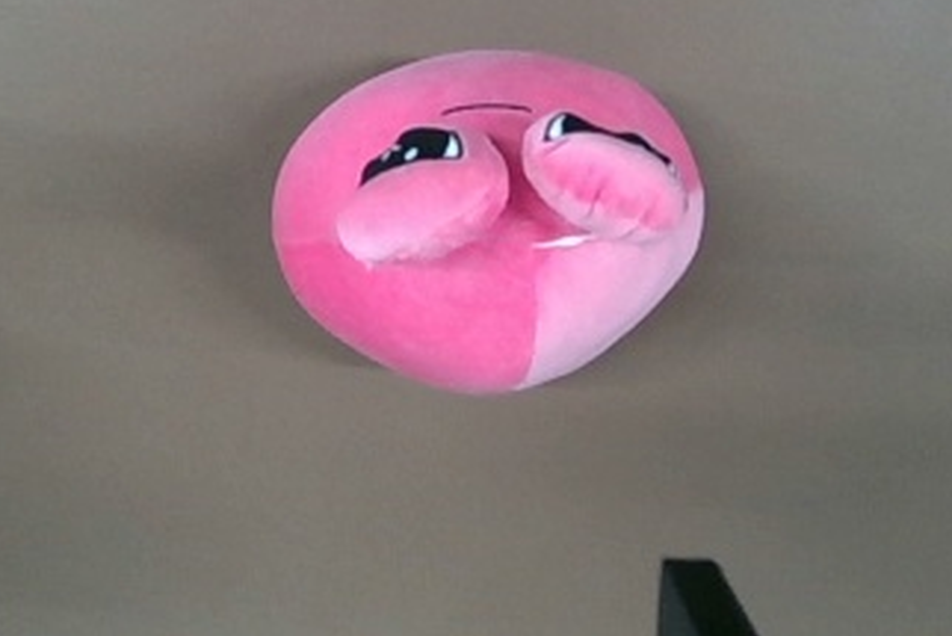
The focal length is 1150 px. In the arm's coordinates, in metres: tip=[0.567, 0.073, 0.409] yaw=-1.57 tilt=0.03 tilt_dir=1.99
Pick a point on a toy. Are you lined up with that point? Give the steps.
Toy: at (489, 235)
Spot straight below the gripper: (391, 265)
Error right in the image: about 0.034 m
Error up in the image: about 0.003 m
Image right, in the arm's axes = (cos(yaw), sin(yaw)) = (cos(-1.57), sin(-1.57)) = (0.001, -1.000)
Image up, in the arm's axes = (-sin(yaw), cos(yaw)) = (1.000, 0.001)
Move = error right * image right + error up * image up = 0.034 * (0.001, -1.000) + 0.003 * (1.000, 0.001) = (0.003, -0.034) m
Goal = tip + move = (0.567, 0.073) + (0.003, -0.034) = (0.570, 0.039) m
Length of the move = sqrt(0.003^2 + (-0.034)^2) = 0.034 m
Lined up (within 0.02 m)? 0.034 >= 0.02, so no
